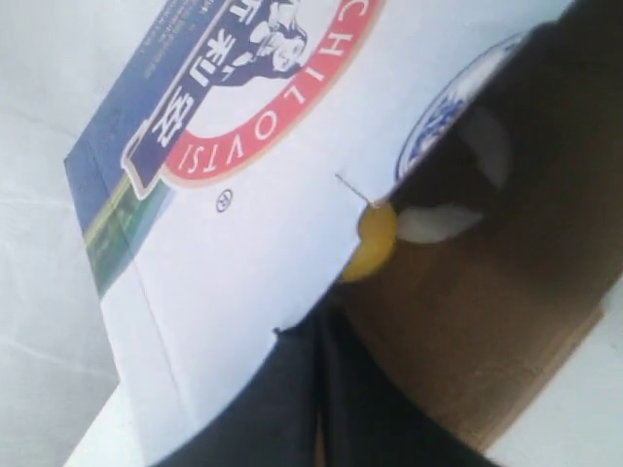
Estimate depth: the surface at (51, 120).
34.3 centimetres.
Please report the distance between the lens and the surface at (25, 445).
47.5 centimetres.
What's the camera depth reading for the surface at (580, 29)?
25.3 centimetres.
